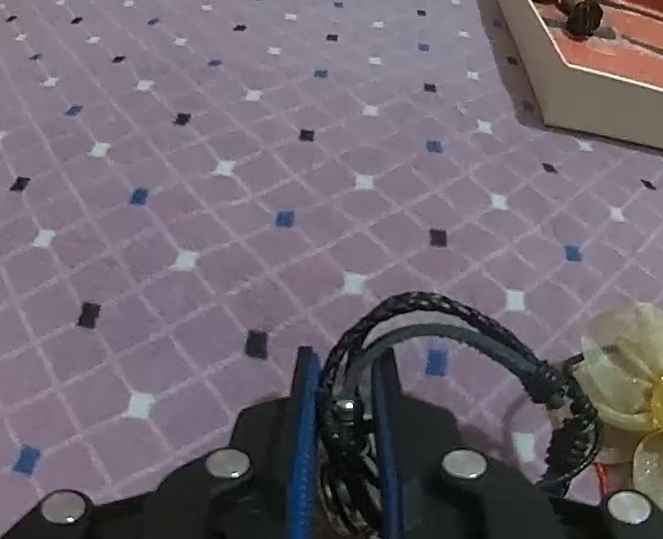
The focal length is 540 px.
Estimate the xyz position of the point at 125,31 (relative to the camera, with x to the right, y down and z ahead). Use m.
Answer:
(-0.119, -0.134, 0.272)

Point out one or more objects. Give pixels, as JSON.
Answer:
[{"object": "limp cord bracelet", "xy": [429, 399]}]

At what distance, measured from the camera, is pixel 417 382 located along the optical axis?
15.0 centimetres

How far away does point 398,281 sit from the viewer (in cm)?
17.2

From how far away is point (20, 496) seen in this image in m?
0.116

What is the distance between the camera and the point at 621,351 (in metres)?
0.134

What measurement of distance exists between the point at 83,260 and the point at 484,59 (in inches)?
9.21

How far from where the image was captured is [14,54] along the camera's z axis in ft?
0.820

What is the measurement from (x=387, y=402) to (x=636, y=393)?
80 millimetres

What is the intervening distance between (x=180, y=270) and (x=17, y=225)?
0.067 metres

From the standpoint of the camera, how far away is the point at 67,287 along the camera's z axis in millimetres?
158

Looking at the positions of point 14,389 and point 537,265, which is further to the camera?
point 537,265

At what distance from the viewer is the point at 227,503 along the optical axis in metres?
0.071

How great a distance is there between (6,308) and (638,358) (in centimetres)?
18.9

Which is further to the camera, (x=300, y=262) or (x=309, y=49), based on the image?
(x=309, y=49)

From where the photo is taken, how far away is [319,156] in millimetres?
210

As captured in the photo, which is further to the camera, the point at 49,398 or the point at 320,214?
the point at 320,214

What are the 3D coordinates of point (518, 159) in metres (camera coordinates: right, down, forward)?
(0.081, -0.047, 0.221)
